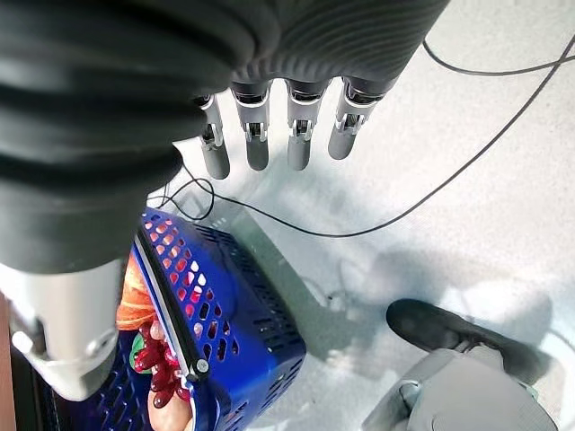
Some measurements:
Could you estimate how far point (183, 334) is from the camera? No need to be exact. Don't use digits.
twenty-nine centimetres

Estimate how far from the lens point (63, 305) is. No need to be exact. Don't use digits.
seven centimetres

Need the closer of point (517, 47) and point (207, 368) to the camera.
point (207, 368)

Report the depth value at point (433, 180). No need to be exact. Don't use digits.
fifty-five centimetres

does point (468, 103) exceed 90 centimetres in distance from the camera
no

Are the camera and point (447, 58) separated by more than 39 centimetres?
yes

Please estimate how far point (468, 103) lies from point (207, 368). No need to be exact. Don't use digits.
sixty-four centimetres

